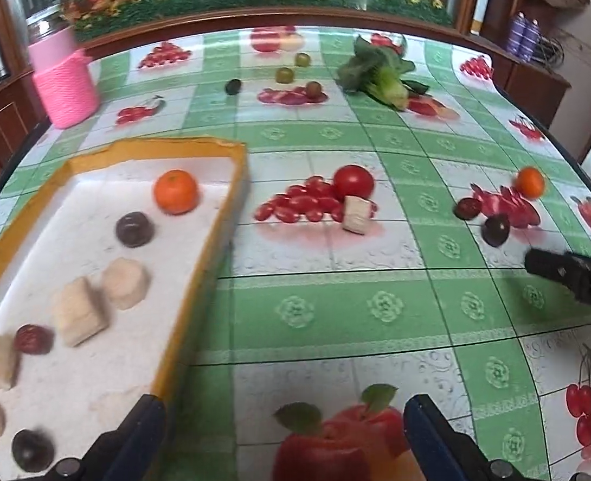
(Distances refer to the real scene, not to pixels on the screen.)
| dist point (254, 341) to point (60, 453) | 137 mm |
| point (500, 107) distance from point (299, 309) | 532 mm |
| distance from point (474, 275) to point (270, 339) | 157 mm |
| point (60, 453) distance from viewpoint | 125 mm |
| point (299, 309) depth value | 199 mm |
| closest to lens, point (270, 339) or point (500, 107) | point (270, 339) |
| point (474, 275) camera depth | 224 mm |
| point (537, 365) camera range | 175 mm |
